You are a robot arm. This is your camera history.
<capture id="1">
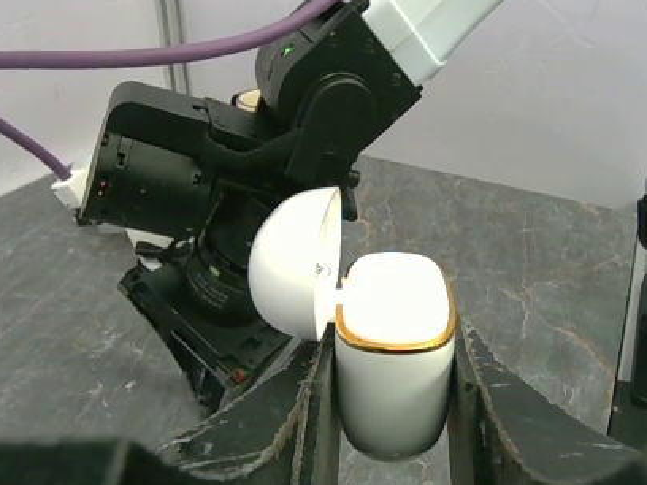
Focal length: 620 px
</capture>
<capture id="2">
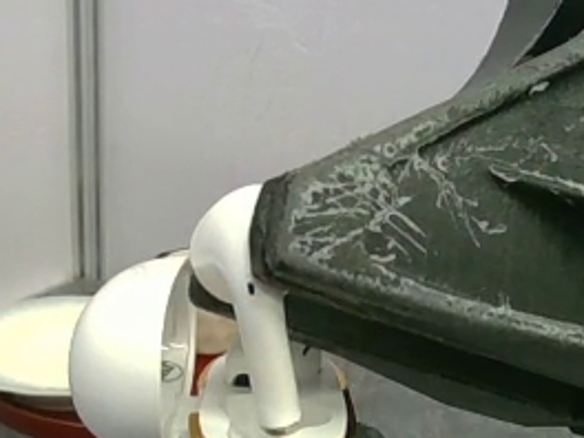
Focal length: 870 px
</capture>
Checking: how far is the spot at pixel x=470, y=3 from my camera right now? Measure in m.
0.820 m.
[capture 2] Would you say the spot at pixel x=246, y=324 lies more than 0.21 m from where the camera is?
No.
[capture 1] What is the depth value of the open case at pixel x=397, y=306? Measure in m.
0.112 m.
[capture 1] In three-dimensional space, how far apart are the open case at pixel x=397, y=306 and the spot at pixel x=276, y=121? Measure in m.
0.209 m.
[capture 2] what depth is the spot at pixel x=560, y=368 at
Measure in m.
0.119 m.
